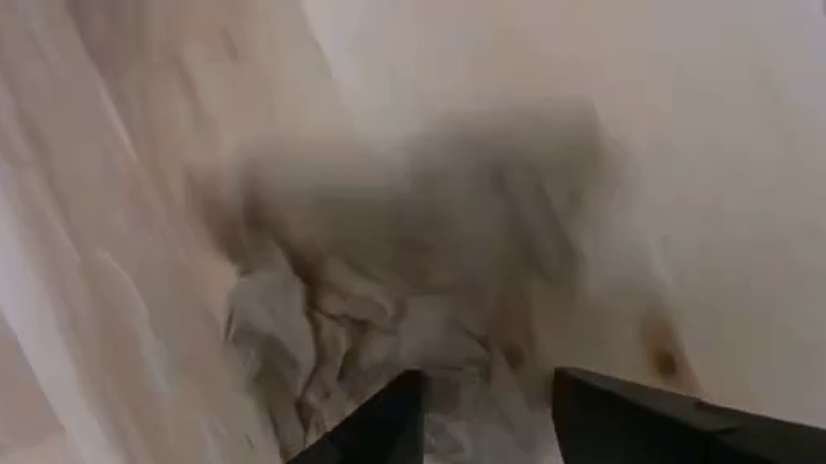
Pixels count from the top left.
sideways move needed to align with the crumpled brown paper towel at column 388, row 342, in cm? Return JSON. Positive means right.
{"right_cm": -2.1}

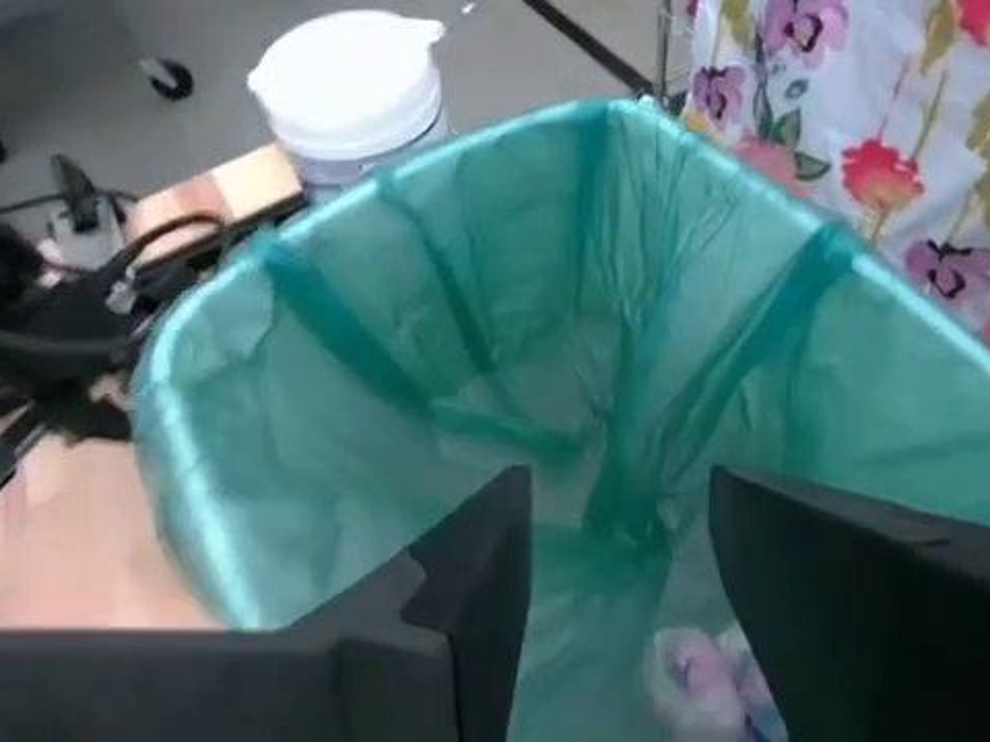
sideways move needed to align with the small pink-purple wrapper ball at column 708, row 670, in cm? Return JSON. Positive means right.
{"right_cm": 5.0}

